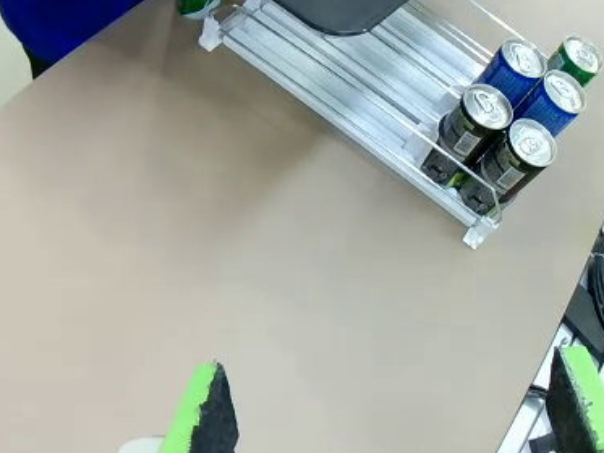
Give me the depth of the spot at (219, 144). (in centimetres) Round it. 58 centimetres from the camera.
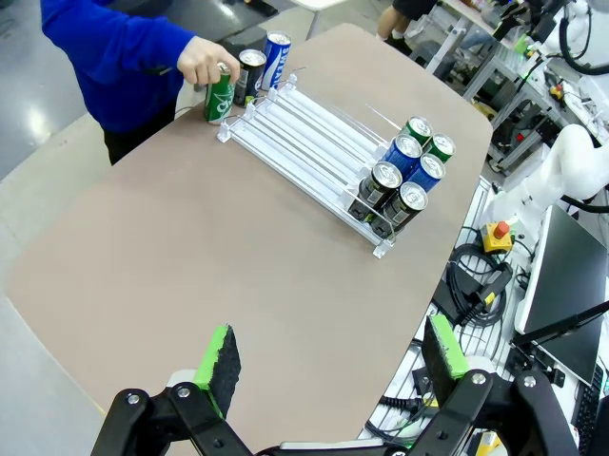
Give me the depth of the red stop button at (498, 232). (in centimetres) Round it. 82 centimetres from the camera.
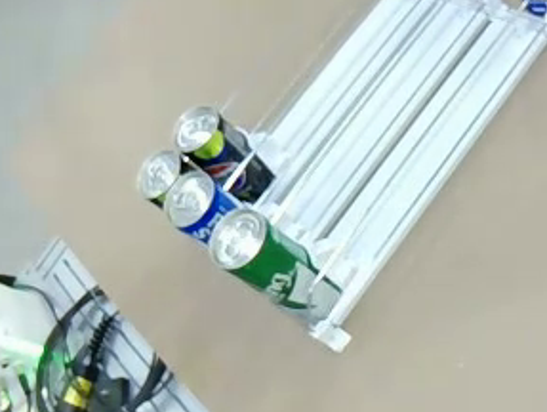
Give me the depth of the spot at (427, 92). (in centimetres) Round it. 67 centimetres from the camera.
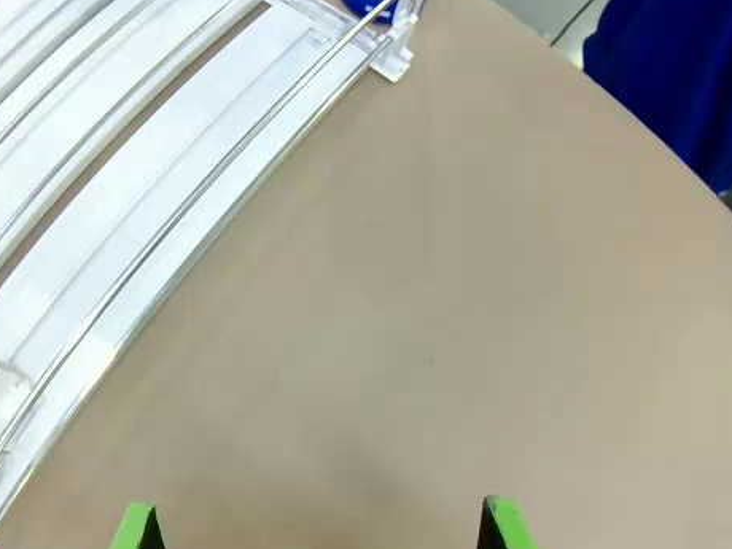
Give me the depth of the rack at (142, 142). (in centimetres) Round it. 26 centimetres from the camera.
